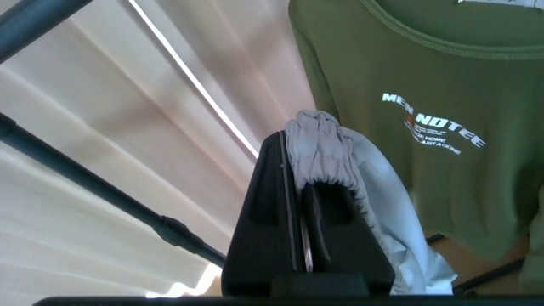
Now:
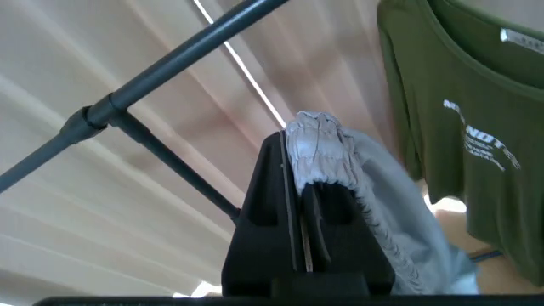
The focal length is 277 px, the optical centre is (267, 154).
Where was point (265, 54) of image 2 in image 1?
[196, 34]
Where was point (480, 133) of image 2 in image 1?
[433, 118]
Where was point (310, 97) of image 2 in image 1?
[253, 85]
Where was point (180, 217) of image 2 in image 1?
[113, 225]
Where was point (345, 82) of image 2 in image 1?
[290, 69]
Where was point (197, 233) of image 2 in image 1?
[136, 241]
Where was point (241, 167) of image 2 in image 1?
[180, 166]
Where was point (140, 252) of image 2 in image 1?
[67, 268]
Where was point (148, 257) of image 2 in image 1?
[78, 274]
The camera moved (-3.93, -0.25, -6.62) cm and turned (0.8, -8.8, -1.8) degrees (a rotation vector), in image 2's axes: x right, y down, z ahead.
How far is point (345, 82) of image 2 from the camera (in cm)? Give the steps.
Same point in image 1: (290, 69)
Lens distortion: small
Without the rotation = (290, 69) rotated by (-0.8, 8.8, 1.8) degrees = (336, 73)
Disparity in x = 336 − 345 = -9 px, too small to triangulate
Estimated depth ≈ 66.0 cm
